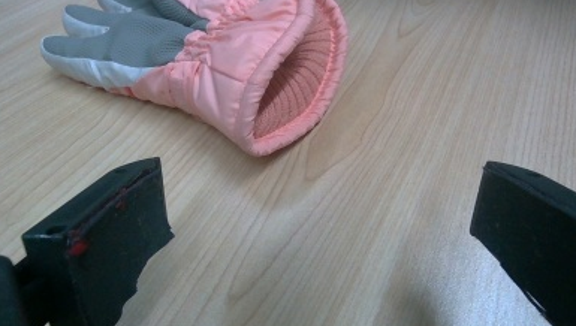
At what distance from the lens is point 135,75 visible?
0.172 meters

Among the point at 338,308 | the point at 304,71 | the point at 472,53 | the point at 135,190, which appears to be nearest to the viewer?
the point at 135,190

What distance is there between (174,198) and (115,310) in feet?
0.257

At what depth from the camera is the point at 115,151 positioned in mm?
168

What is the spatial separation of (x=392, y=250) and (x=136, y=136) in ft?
0.457

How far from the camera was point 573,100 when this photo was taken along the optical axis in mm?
160

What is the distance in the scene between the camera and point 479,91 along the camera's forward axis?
170 mm

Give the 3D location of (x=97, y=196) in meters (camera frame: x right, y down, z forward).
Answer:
(-0.041, 0.007, 0.070)

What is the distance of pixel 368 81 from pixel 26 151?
0.633ft

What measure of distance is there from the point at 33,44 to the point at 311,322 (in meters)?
0.294

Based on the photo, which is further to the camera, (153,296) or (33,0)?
(33,0)

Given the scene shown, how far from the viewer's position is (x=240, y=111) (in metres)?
0.132

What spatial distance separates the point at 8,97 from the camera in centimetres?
20.8

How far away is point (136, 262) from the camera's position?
7.8 centimetres

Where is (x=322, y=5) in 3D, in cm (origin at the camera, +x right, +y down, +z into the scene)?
(1.8, -8.3, 16.8)

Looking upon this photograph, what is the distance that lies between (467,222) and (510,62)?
0.377ft

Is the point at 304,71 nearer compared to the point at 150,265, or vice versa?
the point at 150,265

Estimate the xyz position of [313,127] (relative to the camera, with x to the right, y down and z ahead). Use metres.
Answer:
(0.013, -0.018, 0.165)

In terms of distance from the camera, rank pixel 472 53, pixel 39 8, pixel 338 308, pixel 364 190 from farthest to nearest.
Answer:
pixel 39 8
pixel 472 53
pixel 364 190
pixel 338 308

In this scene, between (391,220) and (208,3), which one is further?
(208,3)

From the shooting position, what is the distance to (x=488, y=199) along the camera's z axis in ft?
0.282

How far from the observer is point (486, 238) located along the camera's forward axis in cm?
8.8

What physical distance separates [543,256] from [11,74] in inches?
12.12
